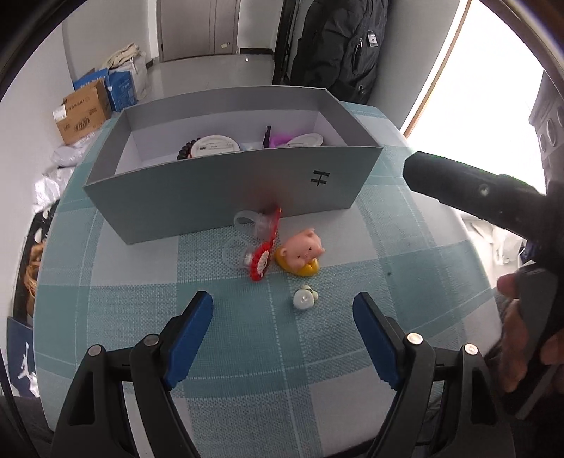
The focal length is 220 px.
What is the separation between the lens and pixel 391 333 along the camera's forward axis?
0.074 metres

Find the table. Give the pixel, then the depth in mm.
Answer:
(134, 303), 112 mm

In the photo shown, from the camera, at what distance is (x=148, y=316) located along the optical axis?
11.0 centimetres

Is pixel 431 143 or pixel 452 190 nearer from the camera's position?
pixel 452 190

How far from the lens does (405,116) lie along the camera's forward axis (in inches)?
13.54

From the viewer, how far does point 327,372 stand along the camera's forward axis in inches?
4.29

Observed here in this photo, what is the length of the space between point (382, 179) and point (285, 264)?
5.70 inches

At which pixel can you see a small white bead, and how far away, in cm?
(304,299), 12.0 cm

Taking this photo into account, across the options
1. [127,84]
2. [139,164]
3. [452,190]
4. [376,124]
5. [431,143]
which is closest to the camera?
[452,190]

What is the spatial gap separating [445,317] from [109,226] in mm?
283

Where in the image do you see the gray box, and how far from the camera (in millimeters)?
(219, 197), 122 millimeters

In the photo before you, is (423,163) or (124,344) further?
(124,344)

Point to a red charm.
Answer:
[263, 255]

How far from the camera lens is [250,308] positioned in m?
0.124

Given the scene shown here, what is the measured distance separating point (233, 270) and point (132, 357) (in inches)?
3.36

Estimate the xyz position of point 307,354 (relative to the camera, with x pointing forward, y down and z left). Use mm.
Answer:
(114, 66, -15)

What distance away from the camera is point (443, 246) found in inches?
6.66

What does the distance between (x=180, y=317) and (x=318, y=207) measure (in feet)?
0.393

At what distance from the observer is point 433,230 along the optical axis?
17.6 centimetres

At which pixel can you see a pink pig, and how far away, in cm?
(302, 249), 12.5 cm

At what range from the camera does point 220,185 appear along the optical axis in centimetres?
11.4

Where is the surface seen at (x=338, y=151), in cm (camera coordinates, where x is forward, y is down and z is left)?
(11.5, -5.1, -3.3)
